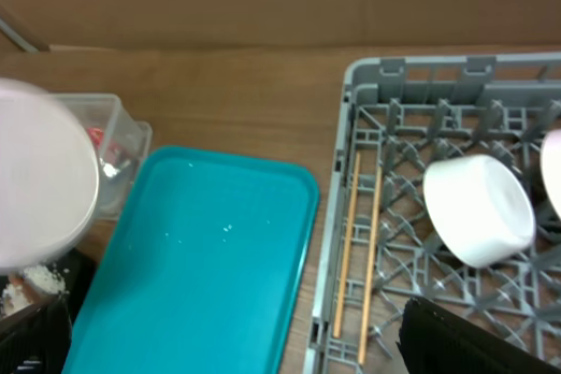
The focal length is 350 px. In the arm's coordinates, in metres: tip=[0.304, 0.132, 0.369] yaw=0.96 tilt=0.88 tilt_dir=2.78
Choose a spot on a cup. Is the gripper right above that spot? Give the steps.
Cup: pixel (479, 210)
Where the gripper would land: (316, 334)
Error right in the picture ~ 0.161 m
Error up in the picture ~ 0.107 m
Picture right, in the arm's axes = (cos(yaw), sin(yaw)) = (cos(0.96), sin(0.96)) = (0.574, 0.819)
Picture up, in the arm's axes = (-sin(yaw), cos(yaw)) = (-0.819, 0.574)
Move = error right * picture right + error up * picture up = 0.161 * (0.574, 0.819) + 0.107 * (-0.819, 0.574) = (0.005, 0.193) m
New position = tip + move = (0.304, 0.132) + (0.005, 0.193) = (0.309, 0.325) m
Length of the move = sqrt(0.005**2 + 0.193**2) = 0.193 m
Lined up (within 0.02 m)? 0.193 >= 0.02, so no
